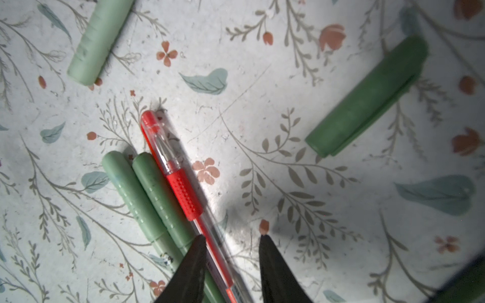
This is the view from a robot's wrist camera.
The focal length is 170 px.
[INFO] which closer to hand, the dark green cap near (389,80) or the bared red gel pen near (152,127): the bared red gel pen
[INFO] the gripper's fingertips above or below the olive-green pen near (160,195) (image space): below
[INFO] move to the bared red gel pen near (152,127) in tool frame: left by 4.8 centimetres, up by 5.4 centimetres and forward by 3.0 centimetres
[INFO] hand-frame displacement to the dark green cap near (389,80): right by 6.5 centimetres, up by 8.0 centimetres and forward by 1.5 centimetres
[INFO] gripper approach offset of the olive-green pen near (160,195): 1.6 centimetres
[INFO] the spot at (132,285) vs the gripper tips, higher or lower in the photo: lower
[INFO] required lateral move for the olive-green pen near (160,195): left
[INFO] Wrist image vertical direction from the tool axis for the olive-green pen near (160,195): up
